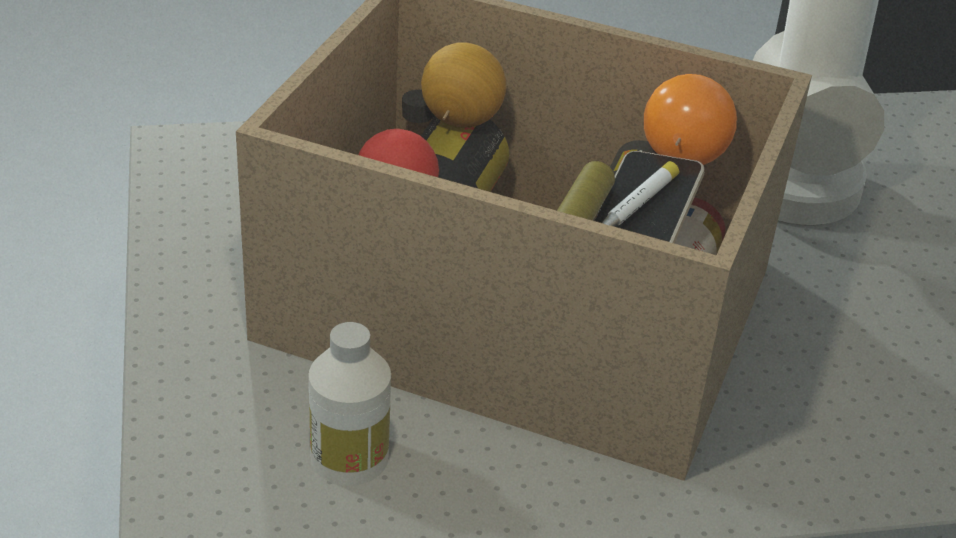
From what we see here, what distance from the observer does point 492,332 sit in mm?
1158

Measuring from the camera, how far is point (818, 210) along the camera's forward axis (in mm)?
1439

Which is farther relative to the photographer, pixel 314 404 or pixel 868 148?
pixel 868 148

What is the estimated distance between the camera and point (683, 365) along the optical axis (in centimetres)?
110.2

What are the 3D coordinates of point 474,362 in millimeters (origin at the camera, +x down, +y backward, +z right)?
(76, -1184, -3)

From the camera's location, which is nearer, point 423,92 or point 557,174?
point 423,92

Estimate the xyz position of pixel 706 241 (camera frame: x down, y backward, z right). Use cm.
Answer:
(-2.4, -127.3, 20.1)

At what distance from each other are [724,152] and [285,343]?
0.433 m

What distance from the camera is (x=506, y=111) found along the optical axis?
138.4cm

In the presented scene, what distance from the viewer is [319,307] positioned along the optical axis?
1.216 meters

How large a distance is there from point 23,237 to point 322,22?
3.062ft

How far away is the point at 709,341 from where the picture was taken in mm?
1079

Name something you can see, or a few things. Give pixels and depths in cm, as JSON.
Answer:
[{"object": "bottle", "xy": [349, 409], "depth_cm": 109.4}, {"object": "cap", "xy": [415, 107], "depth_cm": 134.4}]

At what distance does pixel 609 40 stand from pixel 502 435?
0.370 m

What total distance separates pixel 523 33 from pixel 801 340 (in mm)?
378

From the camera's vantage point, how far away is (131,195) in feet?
4.691

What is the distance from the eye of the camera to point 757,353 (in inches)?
51.19

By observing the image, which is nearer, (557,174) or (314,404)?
(314,404)
